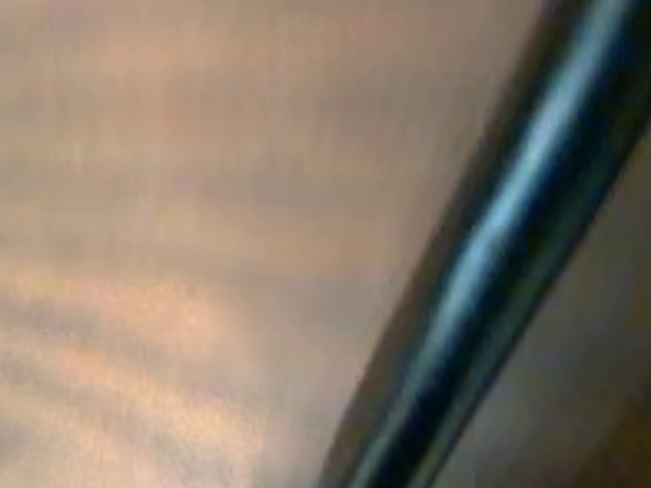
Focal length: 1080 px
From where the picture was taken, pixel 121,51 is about 9.2 cm away.
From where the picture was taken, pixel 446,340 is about 7.1 cm away.
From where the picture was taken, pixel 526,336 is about 6.8 cm away.
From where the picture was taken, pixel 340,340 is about 8.1 cm away.
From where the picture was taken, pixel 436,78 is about 6.8 cm away.
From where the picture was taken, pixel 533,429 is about 7.0 cm away.
